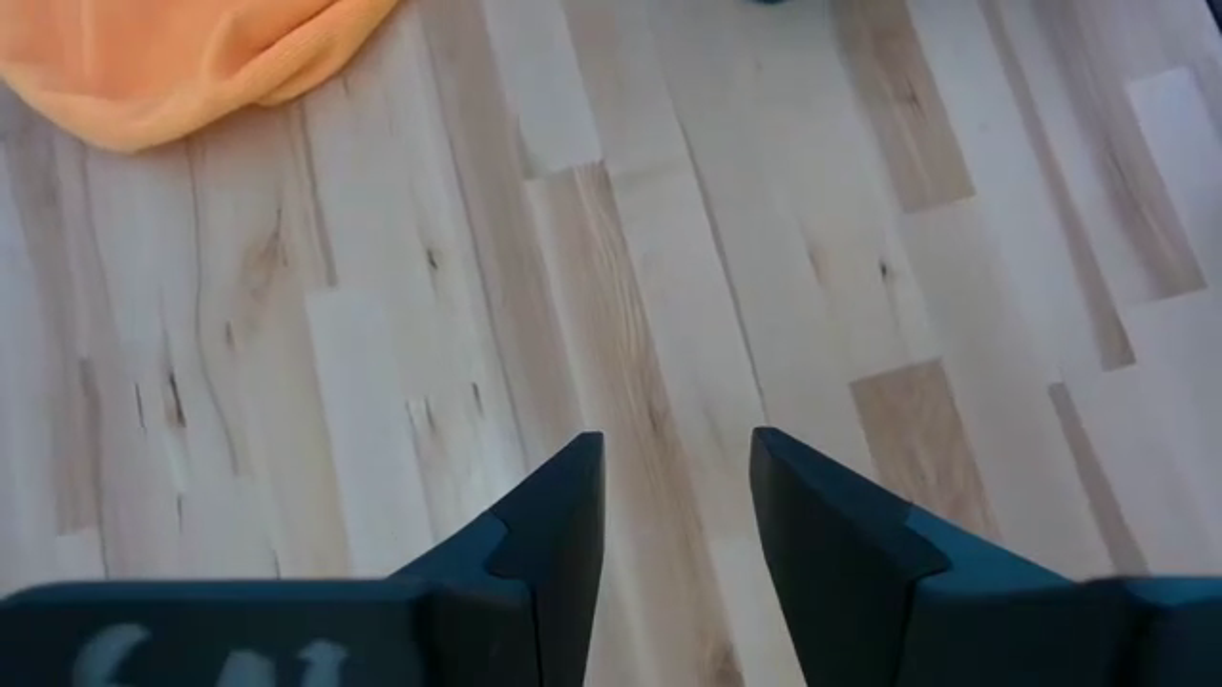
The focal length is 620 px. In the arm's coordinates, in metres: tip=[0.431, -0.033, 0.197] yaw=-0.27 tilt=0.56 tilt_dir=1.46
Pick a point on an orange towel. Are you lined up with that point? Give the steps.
Orange towel: pixel (134, 67)
Going straight down, the gripper lands at: (678, 471)
Offset right in the image ≈ -0.286 m
Offset up in the image ≈ 0.212 m
Image right, in the arm's axes = (cos(yaw), sin(yaw)) = (cos(-0.27), sin(-0.27)) = (0.964, -0.267)
Image up, in the arm's axes = (-sin(yaw), cos(yaw)) = (0.267, 0.964)
Move = offset right × image right + offset up × image up = -0.286 × (0.964, -0.267) + 0.212 × (0.267, 0.964) = (-0.219, 0.281) m
Goal = tip + move = (0.431, -0.033) + (-0.219, 0.281) = (0.212, 0.248) m
Distance to move = √((-0.219)² + 0.281²) = 0.356 m
Lined up (within 0.02 m)? 0.356 ≥ 0.02, so no
